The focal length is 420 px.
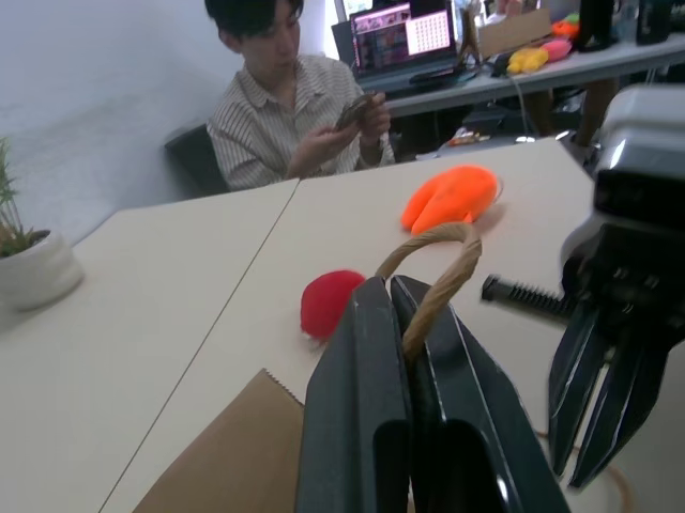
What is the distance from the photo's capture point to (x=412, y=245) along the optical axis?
106 millimetres

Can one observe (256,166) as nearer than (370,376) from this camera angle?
No

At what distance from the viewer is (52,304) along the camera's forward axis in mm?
612

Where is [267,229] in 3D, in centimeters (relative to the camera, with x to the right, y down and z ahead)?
(-11.7, -4.8, 67.1)

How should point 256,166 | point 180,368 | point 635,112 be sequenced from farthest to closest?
point 256,166 → point 180,368 → point 635,112

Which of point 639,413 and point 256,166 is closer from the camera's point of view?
point 639,413

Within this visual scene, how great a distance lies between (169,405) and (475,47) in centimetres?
118.8

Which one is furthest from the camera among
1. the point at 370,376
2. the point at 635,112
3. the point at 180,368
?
the point at 180,368

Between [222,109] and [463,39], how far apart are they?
719 mm

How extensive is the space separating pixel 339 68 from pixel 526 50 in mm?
468

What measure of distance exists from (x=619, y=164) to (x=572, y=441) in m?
0.095

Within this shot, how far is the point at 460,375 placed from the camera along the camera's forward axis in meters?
0.063

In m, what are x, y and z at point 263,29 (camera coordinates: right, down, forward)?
(-0.160, -0.481, 0.874)

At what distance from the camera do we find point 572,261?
0.173m

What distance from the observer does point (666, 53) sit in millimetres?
937

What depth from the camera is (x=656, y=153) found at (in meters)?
0.131

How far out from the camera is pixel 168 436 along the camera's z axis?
35.0cm

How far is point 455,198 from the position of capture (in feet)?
1.629

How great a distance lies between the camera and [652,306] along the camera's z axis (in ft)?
0.509

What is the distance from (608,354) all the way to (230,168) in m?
0.918

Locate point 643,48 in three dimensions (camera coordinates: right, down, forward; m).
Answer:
(0.702, -0.491, 0.967)

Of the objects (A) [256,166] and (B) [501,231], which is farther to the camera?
(A) [256,166]

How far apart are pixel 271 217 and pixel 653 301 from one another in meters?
0.618
